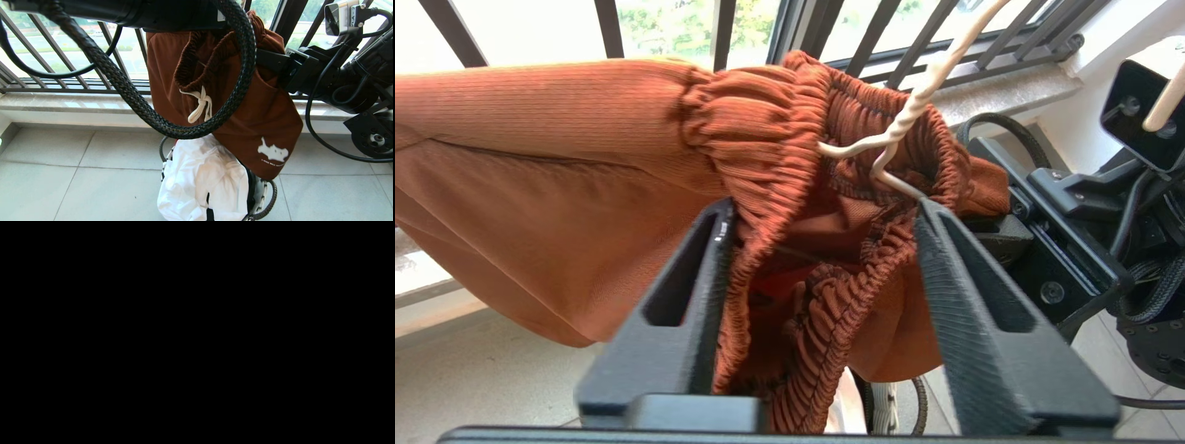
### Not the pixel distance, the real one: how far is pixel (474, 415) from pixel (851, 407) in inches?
around 28.7 inches

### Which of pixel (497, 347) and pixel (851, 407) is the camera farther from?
pixel (497, 347)

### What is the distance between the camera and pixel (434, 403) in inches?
around 29.4 inches

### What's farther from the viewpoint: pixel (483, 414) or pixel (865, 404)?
pixel (483, 414)

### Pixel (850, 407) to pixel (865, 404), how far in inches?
around 1.3 inches

